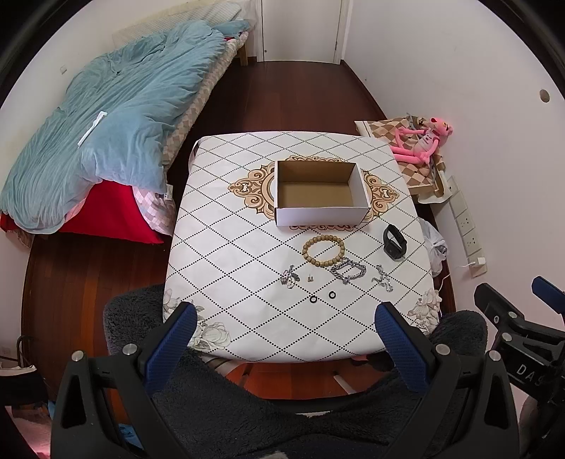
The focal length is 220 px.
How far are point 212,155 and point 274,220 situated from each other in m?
0.267

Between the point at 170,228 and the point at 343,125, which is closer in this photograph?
the point at 170,228

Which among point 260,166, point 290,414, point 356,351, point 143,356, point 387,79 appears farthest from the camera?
point 387,79

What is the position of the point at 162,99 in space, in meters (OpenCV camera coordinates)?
(-0.384, -0.440, 0.493)

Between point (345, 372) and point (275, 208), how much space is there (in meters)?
0.691

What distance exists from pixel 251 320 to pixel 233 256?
5.06 inches

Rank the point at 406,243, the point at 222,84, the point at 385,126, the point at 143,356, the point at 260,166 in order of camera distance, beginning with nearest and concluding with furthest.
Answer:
the point at 143,356 < the point at 406,243 < the point at 260,166 < the point at 385,126 < the point at 222,84

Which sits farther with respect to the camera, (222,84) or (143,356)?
(222,84)

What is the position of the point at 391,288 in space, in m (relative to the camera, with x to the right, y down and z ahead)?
(0.215, 0.097, 0.392)

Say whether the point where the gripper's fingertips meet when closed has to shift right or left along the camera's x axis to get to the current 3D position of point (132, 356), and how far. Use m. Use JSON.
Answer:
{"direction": "left", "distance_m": 0.058}

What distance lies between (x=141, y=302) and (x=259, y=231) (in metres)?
0.291

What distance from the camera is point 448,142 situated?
2.282ft

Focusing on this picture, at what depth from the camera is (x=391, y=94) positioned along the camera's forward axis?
3.568 feet

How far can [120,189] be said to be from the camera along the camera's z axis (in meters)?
0.480

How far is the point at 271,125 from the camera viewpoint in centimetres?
125.6

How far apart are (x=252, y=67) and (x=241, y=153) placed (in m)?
1.999

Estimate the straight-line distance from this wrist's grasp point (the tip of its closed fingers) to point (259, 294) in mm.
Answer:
269

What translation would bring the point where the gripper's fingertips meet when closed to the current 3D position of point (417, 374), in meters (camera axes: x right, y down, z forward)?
(0.052, 0.018, -0.070)

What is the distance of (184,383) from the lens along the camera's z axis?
269mm

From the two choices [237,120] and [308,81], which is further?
[308,81]

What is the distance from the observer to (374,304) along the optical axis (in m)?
0.380

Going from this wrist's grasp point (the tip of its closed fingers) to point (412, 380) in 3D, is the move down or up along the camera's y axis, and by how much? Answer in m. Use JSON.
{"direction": "down", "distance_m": 0.022}

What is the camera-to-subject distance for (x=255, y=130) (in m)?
1.233

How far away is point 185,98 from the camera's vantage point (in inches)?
23.16

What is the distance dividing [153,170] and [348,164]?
1.556 ft

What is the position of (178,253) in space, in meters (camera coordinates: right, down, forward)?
(-0.223, 0.028, 0.416)

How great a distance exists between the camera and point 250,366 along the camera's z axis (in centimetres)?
70.1
